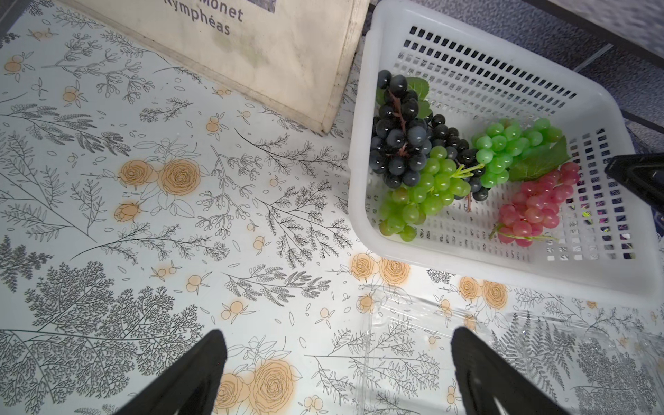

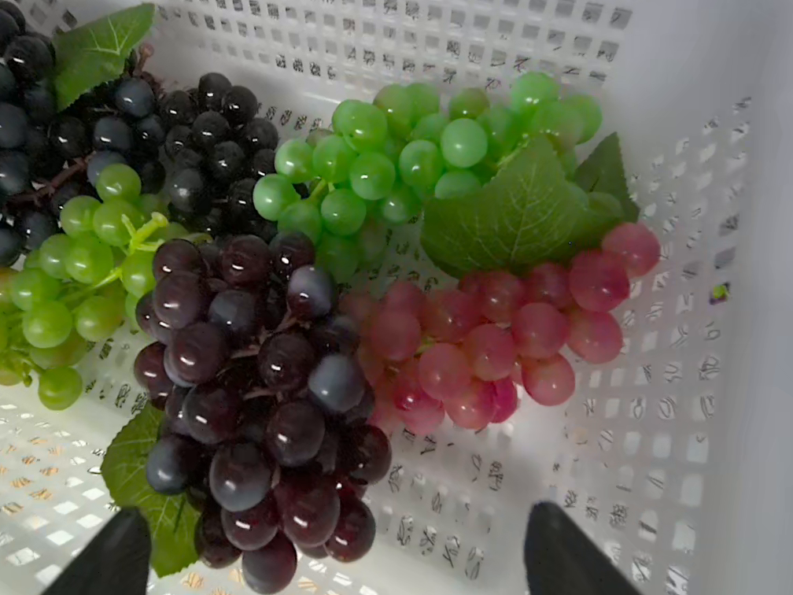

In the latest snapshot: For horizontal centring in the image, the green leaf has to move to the right.
